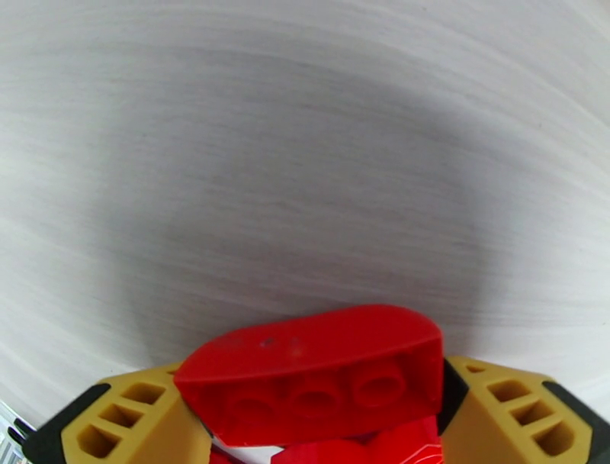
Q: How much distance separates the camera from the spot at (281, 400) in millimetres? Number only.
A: 65
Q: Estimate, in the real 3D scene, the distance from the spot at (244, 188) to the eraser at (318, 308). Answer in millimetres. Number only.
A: not in view
